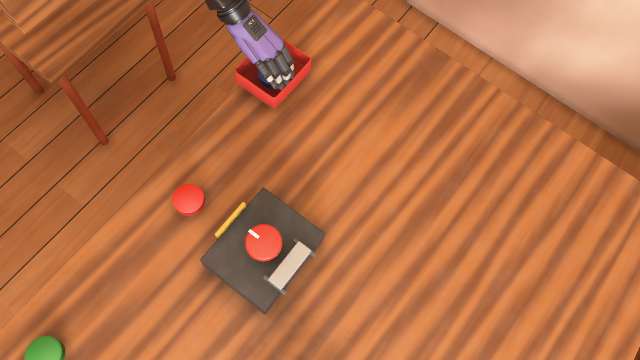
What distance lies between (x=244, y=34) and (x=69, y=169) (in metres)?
1.110

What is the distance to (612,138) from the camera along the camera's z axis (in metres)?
2.049

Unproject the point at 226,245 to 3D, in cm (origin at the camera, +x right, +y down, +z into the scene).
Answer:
(-17.0, 11.9, 96.8)

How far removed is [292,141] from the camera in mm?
1111

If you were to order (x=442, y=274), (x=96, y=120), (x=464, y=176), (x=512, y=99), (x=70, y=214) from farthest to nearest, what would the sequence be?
(x=96, y=120) > (x=70, y=214) > (x=512, y=99) > (x=464, y=176) > (x=442, y=274)

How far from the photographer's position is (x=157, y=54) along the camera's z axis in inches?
79.33

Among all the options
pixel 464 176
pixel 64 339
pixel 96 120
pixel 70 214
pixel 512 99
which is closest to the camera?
pixel 64 339

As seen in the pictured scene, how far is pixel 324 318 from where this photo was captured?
3.229 feet

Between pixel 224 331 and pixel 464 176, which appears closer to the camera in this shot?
pixel 224 331

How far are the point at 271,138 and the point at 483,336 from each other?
1.861ft

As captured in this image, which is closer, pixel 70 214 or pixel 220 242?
pixel 220 242

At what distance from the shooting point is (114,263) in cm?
98.8

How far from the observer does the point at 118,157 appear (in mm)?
1850

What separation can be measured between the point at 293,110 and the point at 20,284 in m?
1.133

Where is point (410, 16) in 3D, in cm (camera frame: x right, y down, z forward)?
(37.1, -66.9, 218.2)

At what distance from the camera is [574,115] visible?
2.073 meters

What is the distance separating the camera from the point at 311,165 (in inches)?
43.10

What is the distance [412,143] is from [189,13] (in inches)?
52.27

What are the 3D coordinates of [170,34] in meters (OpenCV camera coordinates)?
(-0.576, -0.560, 2.053)

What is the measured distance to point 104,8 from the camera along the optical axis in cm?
148.9

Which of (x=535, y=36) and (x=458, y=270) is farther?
(x=535, y=36)

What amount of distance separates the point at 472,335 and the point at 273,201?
449 millimetres

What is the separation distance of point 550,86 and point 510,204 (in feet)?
3.817
